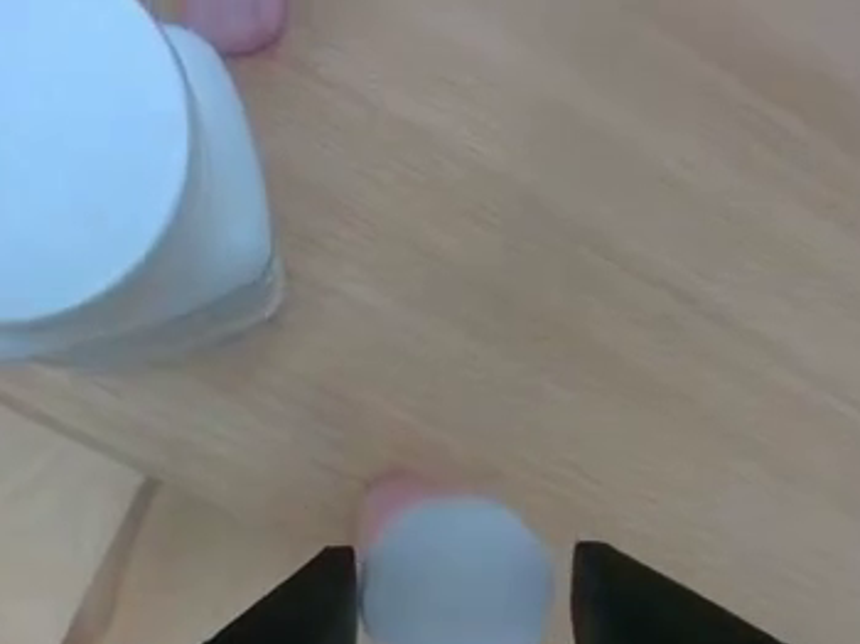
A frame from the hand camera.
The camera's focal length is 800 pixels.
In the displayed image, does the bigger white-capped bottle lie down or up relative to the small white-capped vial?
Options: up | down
up
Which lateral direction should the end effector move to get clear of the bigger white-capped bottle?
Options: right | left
right
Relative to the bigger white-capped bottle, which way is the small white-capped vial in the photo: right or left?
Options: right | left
right
